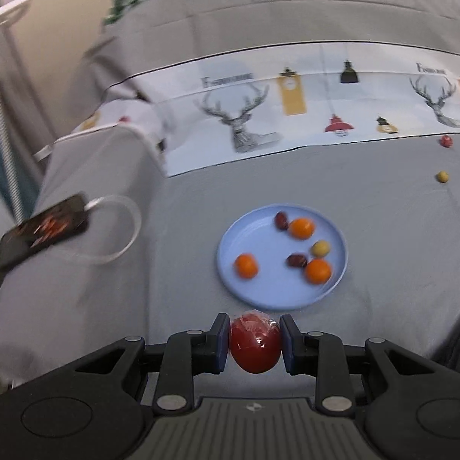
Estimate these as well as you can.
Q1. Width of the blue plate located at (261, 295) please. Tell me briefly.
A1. Close to 0.198 m.

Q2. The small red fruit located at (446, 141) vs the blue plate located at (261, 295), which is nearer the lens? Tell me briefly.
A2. The blue plate, it seems.

